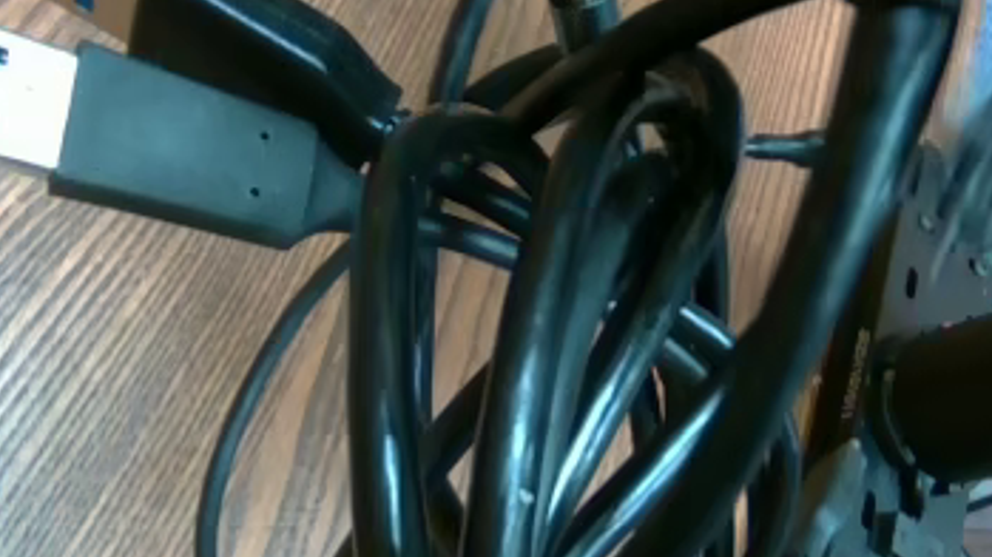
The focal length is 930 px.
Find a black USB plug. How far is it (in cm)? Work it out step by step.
Pixel: (143, 143)
Edge pixels: (115, 206), (150, 66)
Size in the image = √((150 − 115)² + (206 − 66)²) = 144 px
Actual size ≈ 1.4 cm
Depth = focal length × actual size ÷ size in the image = 930 × 1.4 ÷ 144 = 9.0 cm
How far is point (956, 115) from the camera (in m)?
0.492
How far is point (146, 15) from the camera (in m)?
0.094
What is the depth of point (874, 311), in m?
0.382
